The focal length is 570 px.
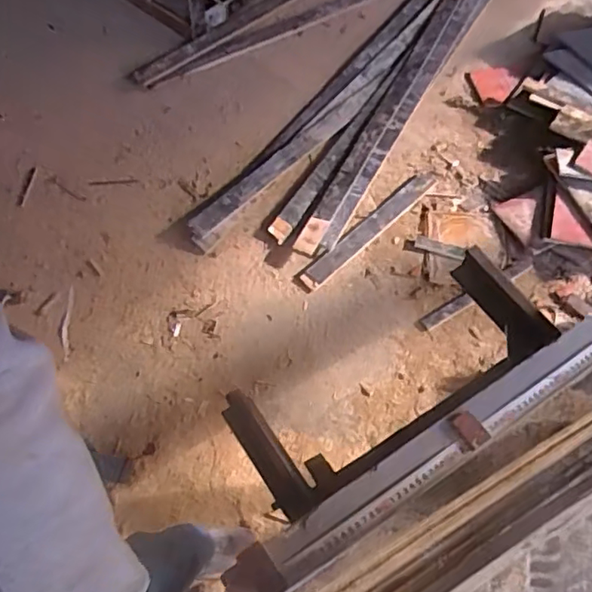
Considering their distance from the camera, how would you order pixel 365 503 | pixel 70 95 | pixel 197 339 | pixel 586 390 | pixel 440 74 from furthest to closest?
pixel 440 74
pixel 70 95
pixel 197 339
pixel 586 390
pixel 365 503

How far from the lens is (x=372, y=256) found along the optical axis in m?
1.78

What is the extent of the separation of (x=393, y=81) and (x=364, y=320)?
37.11 inches

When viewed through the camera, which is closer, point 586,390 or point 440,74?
point 586,390

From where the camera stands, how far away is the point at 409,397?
1553 mm

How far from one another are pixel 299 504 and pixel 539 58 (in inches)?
81.99

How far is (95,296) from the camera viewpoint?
1654 millimetres

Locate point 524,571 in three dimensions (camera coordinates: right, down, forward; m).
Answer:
(0.278, 0.335, 0.666)

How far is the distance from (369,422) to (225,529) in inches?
18.41

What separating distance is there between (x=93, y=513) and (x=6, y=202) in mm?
1572

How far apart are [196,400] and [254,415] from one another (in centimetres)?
73.9

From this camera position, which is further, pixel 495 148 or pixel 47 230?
pixel 495 148

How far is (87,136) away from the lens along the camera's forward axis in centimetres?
188.5

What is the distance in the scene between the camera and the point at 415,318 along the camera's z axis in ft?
5.52

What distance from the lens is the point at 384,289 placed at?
68.18 inches

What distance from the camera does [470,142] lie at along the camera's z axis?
2.04 meters

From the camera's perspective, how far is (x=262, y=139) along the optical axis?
1934mm

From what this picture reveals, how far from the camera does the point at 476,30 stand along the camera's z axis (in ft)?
7.36

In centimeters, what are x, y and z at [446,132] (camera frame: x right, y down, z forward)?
(54.3, -58.6, 206.1)

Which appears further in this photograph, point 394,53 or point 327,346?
point 394,53

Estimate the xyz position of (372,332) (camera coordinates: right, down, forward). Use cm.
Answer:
(22.4, 10.9, 165.6)

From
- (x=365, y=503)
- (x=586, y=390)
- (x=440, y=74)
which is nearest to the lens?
(x=365, y=503)

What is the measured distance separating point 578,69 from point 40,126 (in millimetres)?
1896
